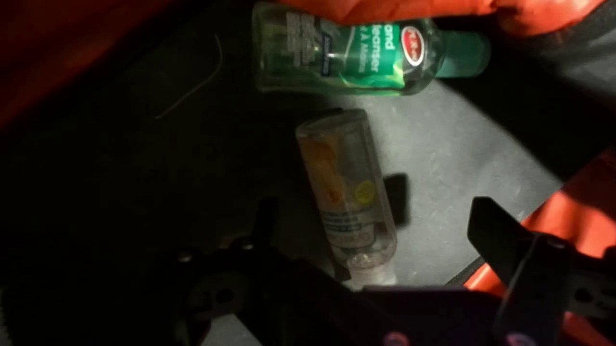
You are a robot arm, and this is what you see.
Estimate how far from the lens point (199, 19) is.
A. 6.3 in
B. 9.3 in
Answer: A
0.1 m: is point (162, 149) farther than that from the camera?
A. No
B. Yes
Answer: B
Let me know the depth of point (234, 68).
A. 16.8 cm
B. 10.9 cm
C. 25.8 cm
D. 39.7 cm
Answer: A
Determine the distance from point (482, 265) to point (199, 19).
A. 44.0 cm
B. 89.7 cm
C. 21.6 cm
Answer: C
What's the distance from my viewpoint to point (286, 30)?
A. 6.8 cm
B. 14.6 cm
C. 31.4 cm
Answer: B
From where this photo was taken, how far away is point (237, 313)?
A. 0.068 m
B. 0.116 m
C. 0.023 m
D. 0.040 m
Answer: B
